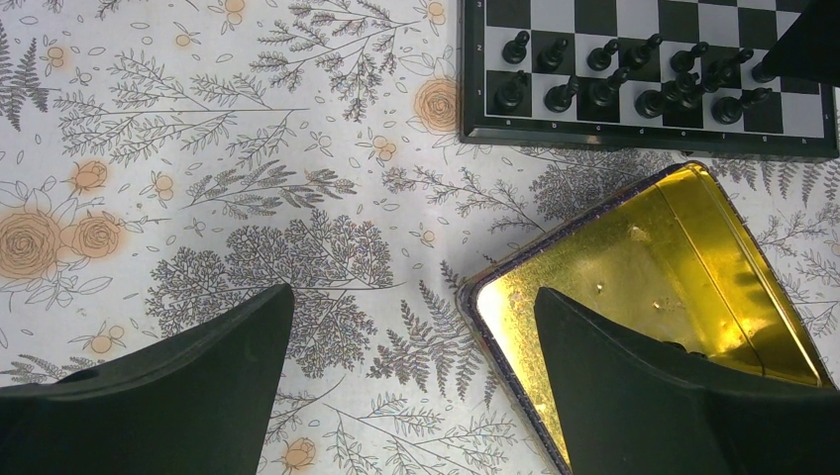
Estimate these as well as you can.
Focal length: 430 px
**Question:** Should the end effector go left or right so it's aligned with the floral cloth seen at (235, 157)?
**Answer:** Left.

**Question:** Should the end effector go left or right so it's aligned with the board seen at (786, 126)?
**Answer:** Right.

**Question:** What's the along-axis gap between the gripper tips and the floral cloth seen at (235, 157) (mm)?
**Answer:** 140 millimeters.

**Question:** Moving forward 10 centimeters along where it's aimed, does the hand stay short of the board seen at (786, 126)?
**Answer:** Yep.

